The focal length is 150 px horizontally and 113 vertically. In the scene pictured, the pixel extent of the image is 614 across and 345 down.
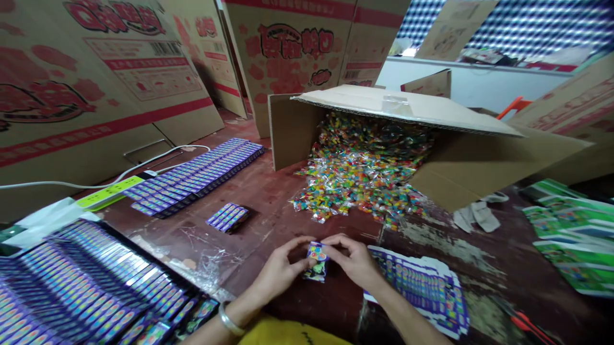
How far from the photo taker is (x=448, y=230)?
46.4 cm

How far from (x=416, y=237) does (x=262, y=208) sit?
475mm

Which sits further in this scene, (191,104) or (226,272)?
(191,104)

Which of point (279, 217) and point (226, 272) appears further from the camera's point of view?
point (279, 217)

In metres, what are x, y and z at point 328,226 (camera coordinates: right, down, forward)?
(0.052, 0.216, 0.442)

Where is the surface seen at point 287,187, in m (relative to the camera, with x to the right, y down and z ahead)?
(-0.087, 0.078, 0.559)

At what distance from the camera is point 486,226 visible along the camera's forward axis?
479mm

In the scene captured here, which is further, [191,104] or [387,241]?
[191,104]

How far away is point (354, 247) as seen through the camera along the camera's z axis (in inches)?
11.58

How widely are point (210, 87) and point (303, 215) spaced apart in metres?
1.25

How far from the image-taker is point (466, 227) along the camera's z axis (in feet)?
1.55

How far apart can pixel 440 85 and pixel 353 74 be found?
1.77m

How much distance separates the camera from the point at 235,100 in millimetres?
900

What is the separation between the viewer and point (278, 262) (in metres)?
0.28

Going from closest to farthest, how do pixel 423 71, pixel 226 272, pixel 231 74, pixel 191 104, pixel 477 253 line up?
1. pixel 226 272
2. pixel 477 253
3. pixel 191 104
4. pixel 231 74
5. pixel 423 71

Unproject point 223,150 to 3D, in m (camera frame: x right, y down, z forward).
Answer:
(-0.367, -0.118, 0.633)

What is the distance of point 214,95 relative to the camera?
3.437 feet

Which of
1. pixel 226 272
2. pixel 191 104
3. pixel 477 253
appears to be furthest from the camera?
pixel 191 104

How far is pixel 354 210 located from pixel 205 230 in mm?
440

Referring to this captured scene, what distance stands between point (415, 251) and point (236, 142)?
2.692ft

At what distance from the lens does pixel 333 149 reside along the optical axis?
63.6cm

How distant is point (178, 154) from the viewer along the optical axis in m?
0.67

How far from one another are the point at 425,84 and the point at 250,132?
7.891 feet
